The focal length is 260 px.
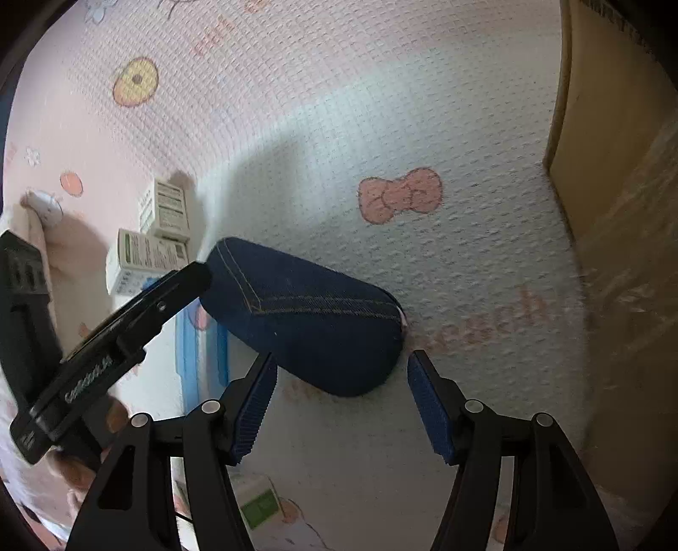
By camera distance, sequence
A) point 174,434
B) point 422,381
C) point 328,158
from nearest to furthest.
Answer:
1. point 174,434
2. point 422,381
3. point 328,158

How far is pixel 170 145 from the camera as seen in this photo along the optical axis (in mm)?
240

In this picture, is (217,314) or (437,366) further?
(217,314)

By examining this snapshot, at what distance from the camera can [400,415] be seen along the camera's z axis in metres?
0.12

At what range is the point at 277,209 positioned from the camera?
17.3 centimetres

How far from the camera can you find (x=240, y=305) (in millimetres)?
153

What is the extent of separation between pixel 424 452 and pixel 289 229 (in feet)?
0.51

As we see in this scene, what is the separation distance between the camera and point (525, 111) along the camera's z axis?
104 millimetres

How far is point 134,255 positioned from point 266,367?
0.19 meters

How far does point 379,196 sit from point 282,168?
0.09 metres

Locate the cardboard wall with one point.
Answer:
[614, 169]

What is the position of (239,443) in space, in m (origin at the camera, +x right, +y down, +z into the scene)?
(-0.030, 0.048, 0.064)

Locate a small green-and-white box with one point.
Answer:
(258, 504)

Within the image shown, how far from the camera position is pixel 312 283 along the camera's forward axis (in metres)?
0.14

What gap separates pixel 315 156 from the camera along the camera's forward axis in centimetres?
16.7

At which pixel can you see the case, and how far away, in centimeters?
[305, 309], 13.6 centimeters

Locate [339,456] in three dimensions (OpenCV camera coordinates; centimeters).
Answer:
(0.0, 9.7, 12.6)

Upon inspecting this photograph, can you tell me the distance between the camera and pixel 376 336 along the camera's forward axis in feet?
0.41

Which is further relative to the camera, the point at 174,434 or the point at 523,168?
the point at 523,168

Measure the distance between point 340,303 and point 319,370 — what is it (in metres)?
0.04
